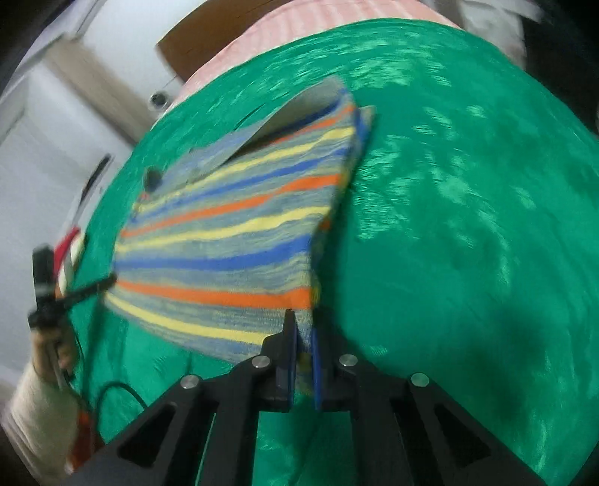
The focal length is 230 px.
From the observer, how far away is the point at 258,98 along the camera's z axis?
1.151 ft

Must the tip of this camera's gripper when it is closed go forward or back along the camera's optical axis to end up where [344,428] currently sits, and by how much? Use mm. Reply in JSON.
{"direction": "back", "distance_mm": 30}

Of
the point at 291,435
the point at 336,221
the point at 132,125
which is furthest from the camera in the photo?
the point at 132,125

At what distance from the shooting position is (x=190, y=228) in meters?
0.211

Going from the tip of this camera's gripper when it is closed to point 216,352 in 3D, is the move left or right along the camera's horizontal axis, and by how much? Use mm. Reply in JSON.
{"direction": "left", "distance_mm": 62}

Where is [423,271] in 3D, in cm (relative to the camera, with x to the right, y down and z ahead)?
(7.2, 1.1, 12.4)

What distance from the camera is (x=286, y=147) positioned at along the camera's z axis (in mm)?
198

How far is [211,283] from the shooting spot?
0.544 ft

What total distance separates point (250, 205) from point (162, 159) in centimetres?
42.5

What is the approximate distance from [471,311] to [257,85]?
545mm

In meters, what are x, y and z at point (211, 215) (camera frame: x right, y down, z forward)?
(-0.085, -0.036, 0.203)

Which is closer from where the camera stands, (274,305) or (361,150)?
(274,305)

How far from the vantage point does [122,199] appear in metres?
0.466

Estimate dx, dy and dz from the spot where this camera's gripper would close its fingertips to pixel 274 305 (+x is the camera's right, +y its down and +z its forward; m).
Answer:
(-0.017, -0.006, 0.002)

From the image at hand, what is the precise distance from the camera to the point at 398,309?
0.121m

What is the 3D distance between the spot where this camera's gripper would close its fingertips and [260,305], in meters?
0.028

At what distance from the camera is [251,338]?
0.133m

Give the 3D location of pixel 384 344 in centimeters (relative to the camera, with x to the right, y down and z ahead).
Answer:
(4.6, 5.0, 11.5)

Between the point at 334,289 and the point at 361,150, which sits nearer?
the point at 334,289

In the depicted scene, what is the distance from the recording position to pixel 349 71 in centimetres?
27.0

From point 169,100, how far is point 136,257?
2.071 m

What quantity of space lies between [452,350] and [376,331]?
4.6cm

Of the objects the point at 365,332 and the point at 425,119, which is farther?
the point at 425,119

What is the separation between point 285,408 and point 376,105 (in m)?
0.270

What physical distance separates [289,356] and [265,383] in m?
0.014

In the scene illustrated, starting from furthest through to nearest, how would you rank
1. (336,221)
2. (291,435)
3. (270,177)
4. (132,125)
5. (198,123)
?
(132,125), (198,123), (270,177), (336,221), (291,435)

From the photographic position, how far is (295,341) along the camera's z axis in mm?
91
